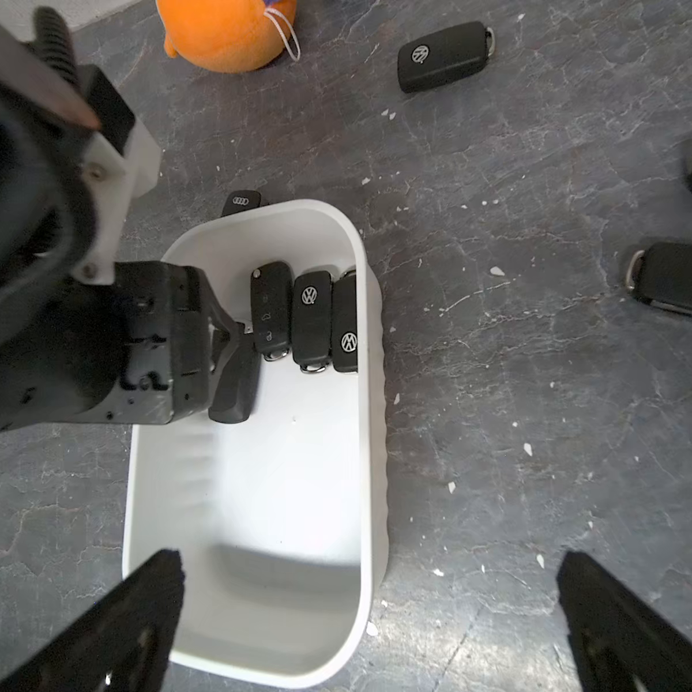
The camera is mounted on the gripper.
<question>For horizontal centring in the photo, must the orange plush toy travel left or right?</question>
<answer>Right.</answer>
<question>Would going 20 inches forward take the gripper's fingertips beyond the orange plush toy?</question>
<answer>Yes.</answer>
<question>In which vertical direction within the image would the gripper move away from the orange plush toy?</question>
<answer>Down.</answer>
